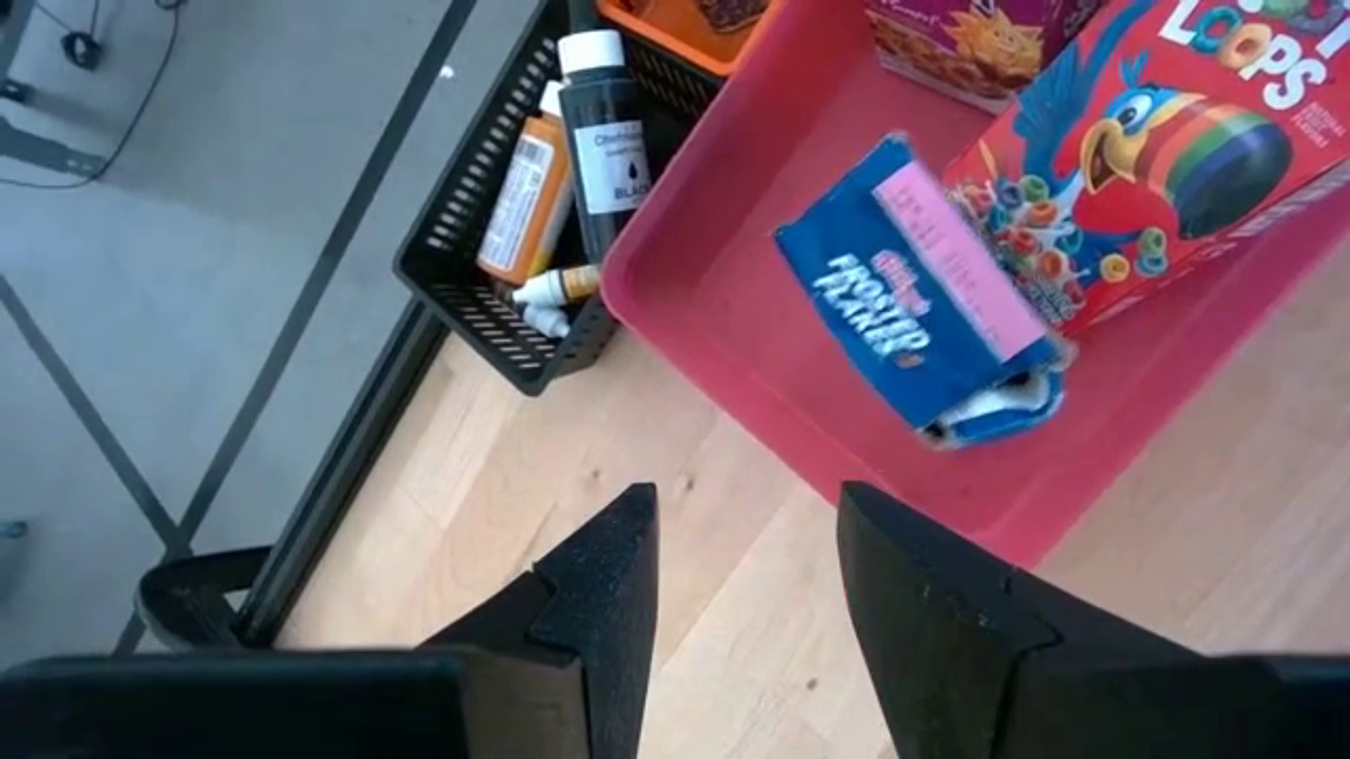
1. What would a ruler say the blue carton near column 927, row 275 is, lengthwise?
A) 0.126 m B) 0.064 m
B
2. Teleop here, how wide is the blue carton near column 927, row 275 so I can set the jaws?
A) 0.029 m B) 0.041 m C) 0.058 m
B
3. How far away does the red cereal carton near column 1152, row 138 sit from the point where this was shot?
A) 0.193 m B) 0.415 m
A
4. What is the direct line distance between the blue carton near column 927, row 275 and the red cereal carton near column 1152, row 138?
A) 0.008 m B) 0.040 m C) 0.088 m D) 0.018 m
C
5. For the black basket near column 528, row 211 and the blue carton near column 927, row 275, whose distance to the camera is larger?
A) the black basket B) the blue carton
A
